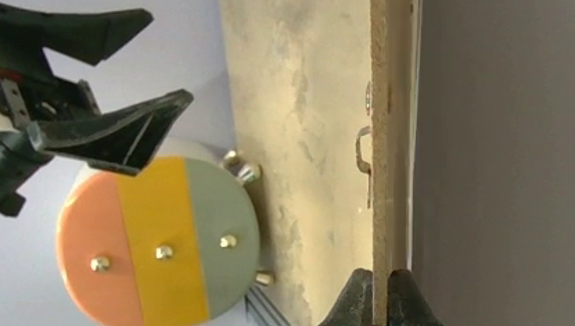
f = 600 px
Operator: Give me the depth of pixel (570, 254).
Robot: Roughly 284 millimetres from the viewpoint.
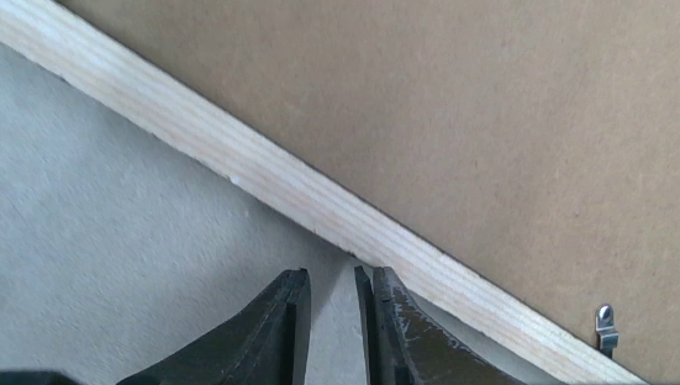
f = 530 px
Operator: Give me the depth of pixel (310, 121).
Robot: Roughly 156 millimetres from the viewpoint.
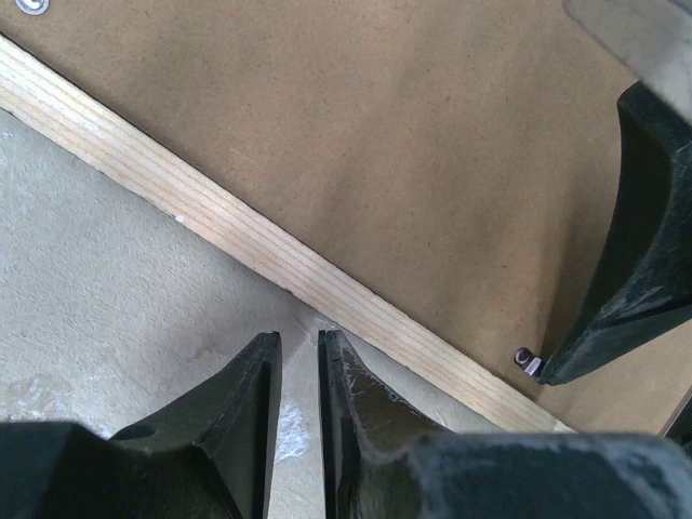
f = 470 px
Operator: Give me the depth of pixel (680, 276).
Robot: Roughly 134 millimetres from the viewpoint.
